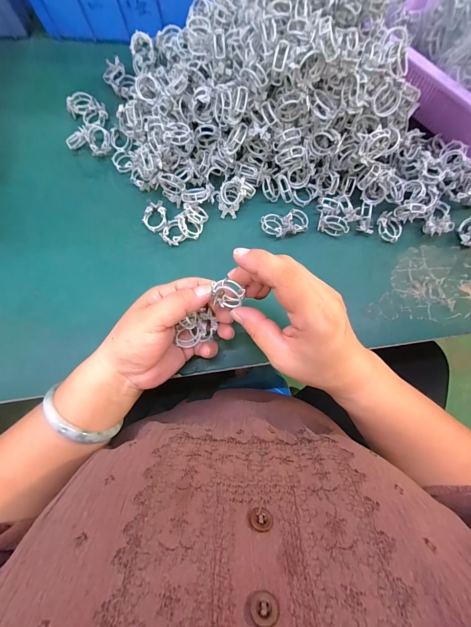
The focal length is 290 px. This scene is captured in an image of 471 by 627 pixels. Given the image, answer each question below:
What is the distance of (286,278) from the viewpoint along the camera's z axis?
181 millimetres

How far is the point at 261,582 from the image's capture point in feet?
0.460

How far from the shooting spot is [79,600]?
130 millimetres

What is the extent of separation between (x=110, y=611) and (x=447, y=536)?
0.183 m

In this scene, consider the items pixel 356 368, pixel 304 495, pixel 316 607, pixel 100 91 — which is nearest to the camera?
pixel 316 607

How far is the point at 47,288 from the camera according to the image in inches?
12.80

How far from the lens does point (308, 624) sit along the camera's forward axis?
0.127 meters

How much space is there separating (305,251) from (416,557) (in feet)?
0.871

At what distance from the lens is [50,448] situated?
23.0cm

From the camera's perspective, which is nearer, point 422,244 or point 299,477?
point 299,477

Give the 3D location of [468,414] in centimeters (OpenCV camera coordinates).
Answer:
(80.2, 34.9, 100.2)

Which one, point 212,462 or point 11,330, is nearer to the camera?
point 212,462

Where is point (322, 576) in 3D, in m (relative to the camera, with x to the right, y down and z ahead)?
(0.043, 0.128, 0.141)

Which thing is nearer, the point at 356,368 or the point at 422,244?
the point at 356,368

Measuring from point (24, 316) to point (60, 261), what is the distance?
0.237 ft

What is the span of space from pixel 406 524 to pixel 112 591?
15.5 cm

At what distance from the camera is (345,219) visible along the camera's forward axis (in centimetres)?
31.1

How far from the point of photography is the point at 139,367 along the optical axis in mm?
231

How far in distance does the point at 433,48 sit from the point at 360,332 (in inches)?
12.48

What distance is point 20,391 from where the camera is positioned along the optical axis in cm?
29.7

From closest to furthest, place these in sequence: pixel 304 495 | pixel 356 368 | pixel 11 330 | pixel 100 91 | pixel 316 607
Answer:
1. pixel 316 607
2. pixel 304 495
3. pixel 356 368
4. pixel 11 330
5. pixel 100 91

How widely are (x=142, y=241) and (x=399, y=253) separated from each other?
290mm

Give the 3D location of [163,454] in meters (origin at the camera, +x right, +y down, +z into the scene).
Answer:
(-0.050, 0.096, 0.199)
